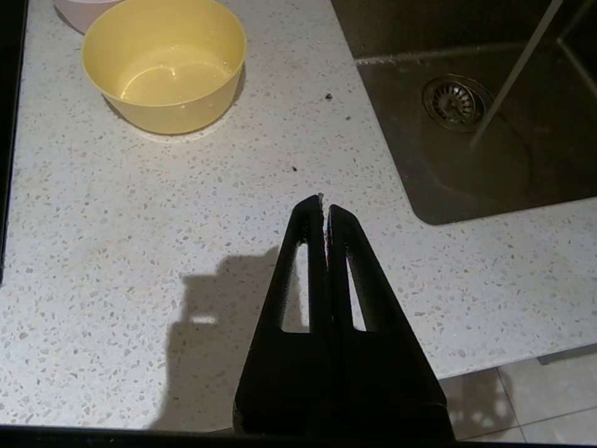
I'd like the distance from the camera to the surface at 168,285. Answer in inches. ~10.2 in
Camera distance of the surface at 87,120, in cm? ~30.6 cm
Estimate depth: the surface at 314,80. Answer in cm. ~35.1 cm
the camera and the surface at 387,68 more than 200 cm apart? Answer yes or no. no
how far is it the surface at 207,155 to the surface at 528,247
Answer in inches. ~9.6 in
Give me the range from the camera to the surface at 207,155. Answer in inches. ~12.0 in
